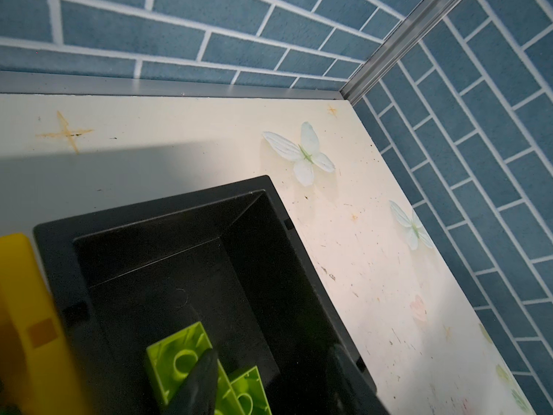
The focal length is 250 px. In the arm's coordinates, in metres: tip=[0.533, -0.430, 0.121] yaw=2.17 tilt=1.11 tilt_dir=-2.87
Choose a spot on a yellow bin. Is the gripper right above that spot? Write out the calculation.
Yellow bin: at (29, 345)
Spot straight below the gripper: (186, 367)
Offset right in the picture: about -0.075 m
Offset up in the picture: about 0.002 m
Picture right, in the arm's axes = (cos(yaw), sin(yaw)) = (cos(2.17), sin(2.17)) = (-0.564, 0.826)
Picture up, in the arm's axes = (-sin(yaw), cos(yaw)) = (-0.826, -0.564)
Move = offset right * picture right + offset up * picture up = -0.075 * (-0.564, 0.826) + 0.002 * (-0.826, -0.564) = (0.041, -0.063) m
New position = tip + move = (0.533, -0.430) + (0.041, -0.063) = (0.574, -0.493) m
Distance to move = sqrt(0.041^2 + (-0.063)^2) = 0.075 m
Lined up (within 0.02 m)? 0.075 >= 0.02, so no
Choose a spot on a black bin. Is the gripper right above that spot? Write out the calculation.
Black bin: at (151, 267)
Spot straight below the gripper: (186, 367)
Offset right in the picture: about -0.036 m
Offset up in the picture: about 0.057 m
Picture right, in the arm's axes = (cos(yaw), sin(yaw)) = (cos(2.17), sin(2.17)) = (-0.564, 0.826)
Picture up, in the arm's axes = (-sin(yaw), cos(yaw)) = (-0.826, -0.564)
Move = offset right * picture right + offset up * picture up = -0.036 * (-0.564, 0.826) + 0.057 * (-0.826, -0.564) = (-0.027, -0.062) m
New position = tip + move = (0.533, -0.430) + (-0.027, -0.062) = (0.506, -0.492) m
Distance to move = sqrt((-0.027)^2 + (-0.062)^2) = 0.068 m
Lined up (within 0.02 m)? 0.068 >= 0.02, so no
